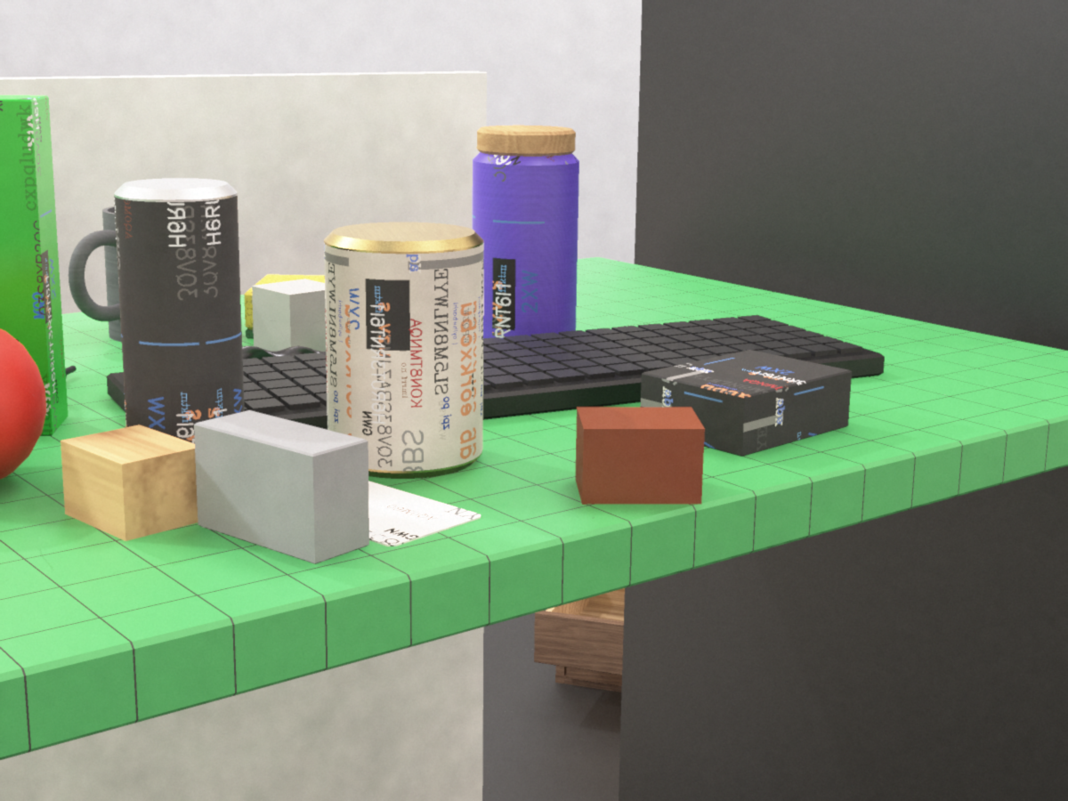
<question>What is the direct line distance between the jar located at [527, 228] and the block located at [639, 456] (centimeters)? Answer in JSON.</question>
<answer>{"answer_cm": 31.9}</answer>
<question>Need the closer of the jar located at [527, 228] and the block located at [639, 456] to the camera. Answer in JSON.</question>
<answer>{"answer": "block"}</answer>
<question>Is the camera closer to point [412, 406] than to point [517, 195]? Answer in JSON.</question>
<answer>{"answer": true}</answer>
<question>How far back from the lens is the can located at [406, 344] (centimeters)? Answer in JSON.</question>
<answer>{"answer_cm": 69.5}</answer>
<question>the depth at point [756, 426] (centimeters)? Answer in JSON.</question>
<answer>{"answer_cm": 76.0}</answer>
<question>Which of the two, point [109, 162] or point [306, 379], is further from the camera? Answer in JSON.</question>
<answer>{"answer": "point [109, 162]"}</answer>
